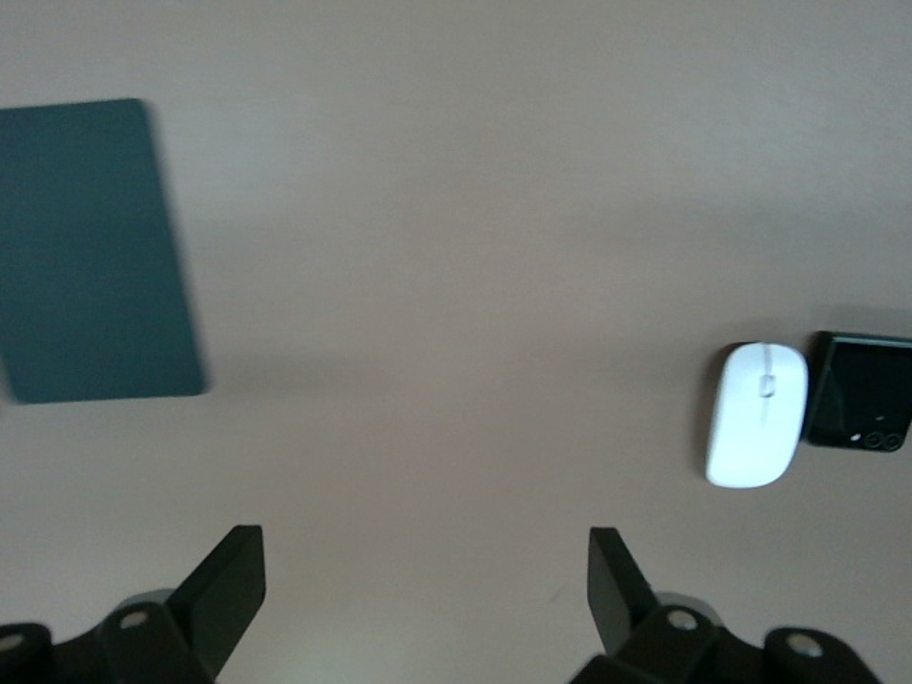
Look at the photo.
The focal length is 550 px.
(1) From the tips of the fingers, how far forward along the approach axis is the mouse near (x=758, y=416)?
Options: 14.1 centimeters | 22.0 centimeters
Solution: 22.0 centimeters
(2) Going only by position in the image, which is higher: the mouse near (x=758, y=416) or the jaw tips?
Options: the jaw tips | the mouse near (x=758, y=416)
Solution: the mouse near (x=758, y=416)
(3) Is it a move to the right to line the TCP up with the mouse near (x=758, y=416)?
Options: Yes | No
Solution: Yes
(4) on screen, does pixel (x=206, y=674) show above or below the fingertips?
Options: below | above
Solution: below
